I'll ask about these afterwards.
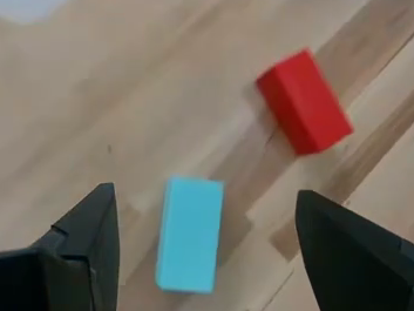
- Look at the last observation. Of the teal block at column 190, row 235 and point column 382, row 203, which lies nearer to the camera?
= teal block at column 190, row 235
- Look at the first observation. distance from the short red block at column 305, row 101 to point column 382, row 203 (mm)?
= 99
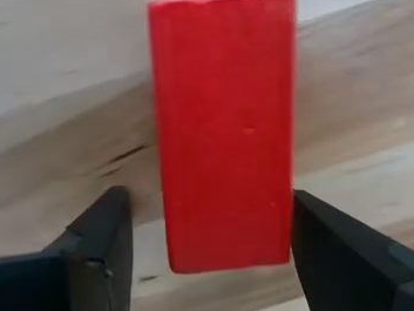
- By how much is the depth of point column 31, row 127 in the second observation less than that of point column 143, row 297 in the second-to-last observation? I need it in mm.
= 128
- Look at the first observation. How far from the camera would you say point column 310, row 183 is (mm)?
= 260
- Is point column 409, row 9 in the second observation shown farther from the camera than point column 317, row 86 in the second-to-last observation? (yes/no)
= no
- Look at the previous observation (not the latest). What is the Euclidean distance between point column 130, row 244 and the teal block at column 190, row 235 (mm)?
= 42
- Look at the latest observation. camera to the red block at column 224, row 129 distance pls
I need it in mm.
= 82
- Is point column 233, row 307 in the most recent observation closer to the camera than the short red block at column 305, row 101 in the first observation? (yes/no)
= yes
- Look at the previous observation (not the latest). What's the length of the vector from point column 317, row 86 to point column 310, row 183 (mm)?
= 67
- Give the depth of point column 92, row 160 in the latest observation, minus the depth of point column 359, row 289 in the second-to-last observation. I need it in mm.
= 35
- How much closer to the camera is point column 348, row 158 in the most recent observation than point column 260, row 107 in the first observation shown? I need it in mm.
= 140
